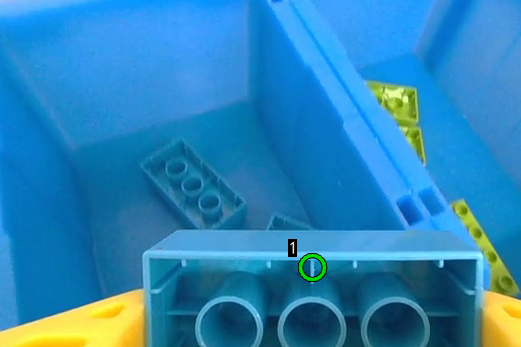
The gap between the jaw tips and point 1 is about 2 cm.
